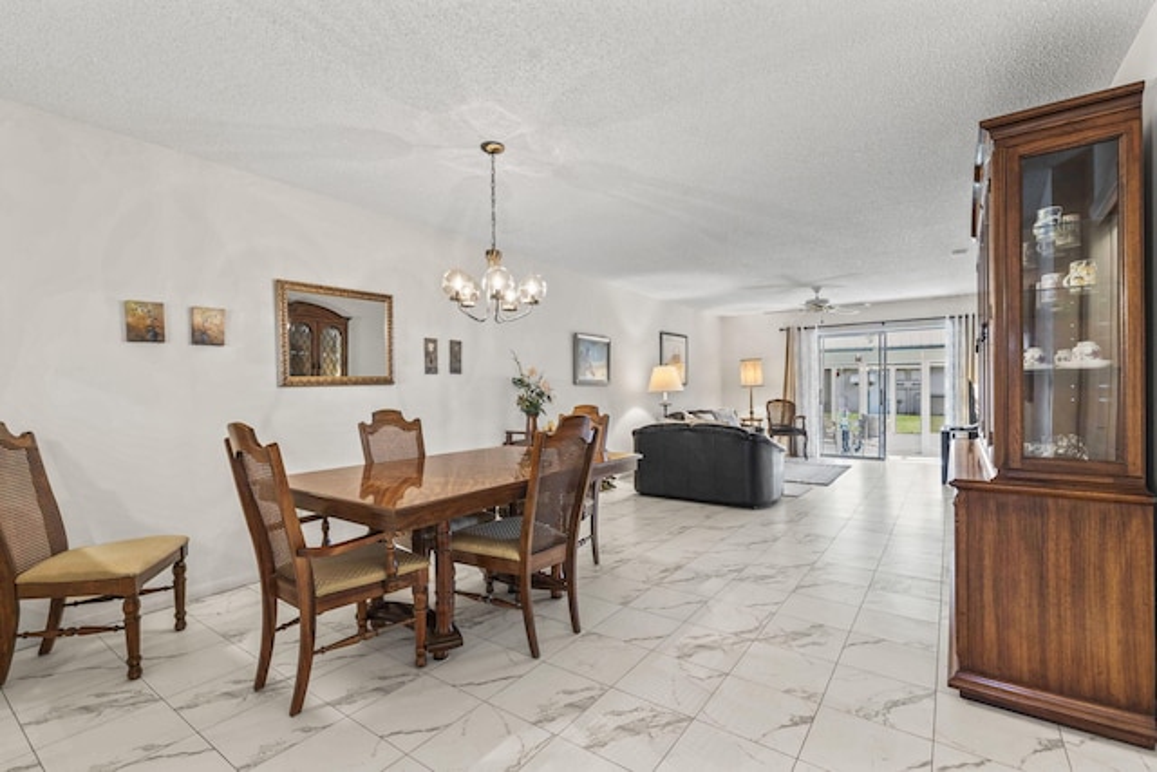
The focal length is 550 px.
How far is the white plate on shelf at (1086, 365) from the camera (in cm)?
194.5
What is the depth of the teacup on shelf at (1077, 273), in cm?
196.8
